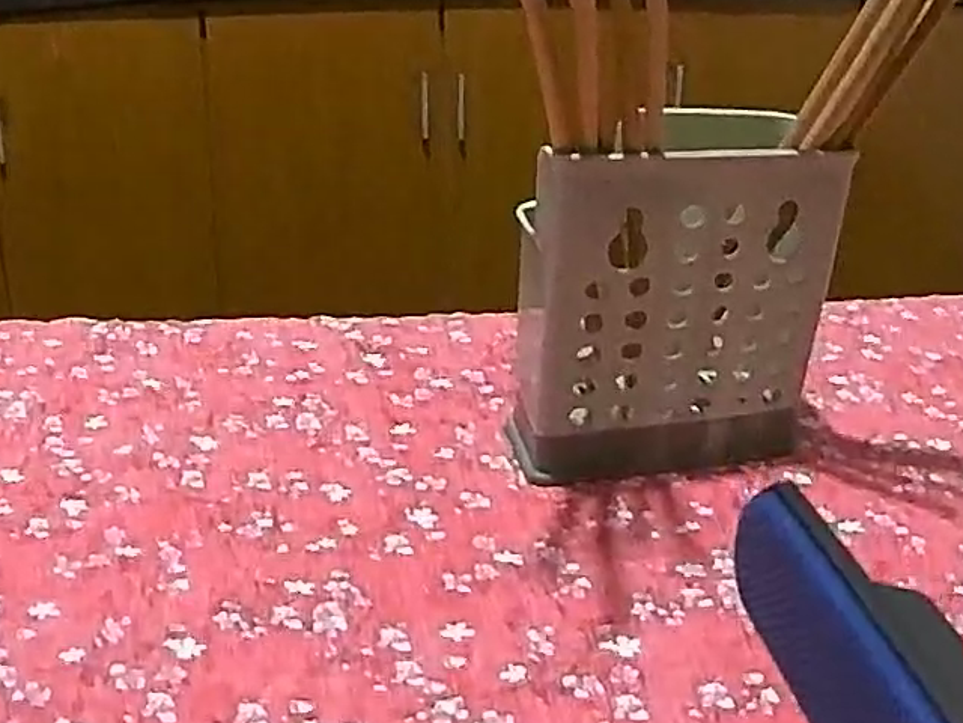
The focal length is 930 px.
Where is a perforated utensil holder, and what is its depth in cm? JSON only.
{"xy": [676, 276], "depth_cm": 34.5}
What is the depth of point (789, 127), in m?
0.375
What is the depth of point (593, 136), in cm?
32.0
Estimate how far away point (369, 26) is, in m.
1.449
